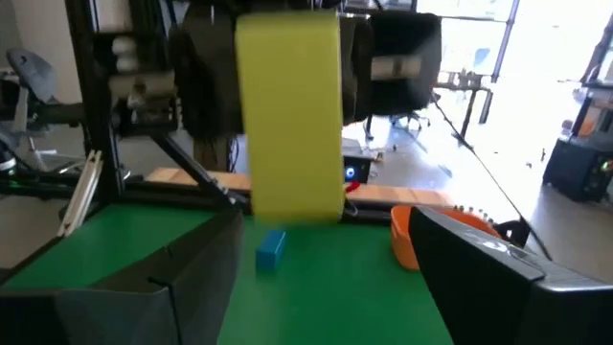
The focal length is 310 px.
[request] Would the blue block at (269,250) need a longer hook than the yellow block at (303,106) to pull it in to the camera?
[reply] yes
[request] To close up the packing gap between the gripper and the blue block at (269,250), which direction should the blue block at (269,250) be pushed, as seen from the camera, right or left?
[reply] right
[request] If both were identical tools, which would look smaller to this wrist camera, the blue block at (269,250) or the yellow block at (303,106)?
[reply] the blue block
